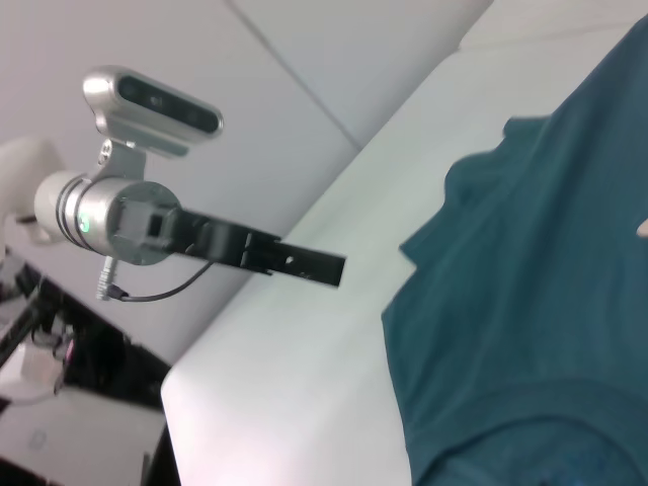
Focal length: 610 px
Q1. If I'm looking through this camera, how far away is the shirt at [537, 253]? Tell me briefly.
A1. The shirt at [537, 253] sits 0.440 meters from the camera.

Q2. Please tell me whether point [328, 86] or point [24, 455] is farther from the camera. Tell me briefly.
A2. When point [328, 86] and point [24, 455] are compared by camera distance, the farther is point [24, 455].

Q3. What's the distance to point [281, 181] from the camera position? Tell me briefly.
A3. Point [281, 181] lies at roughly 0.865 meters from the camera.

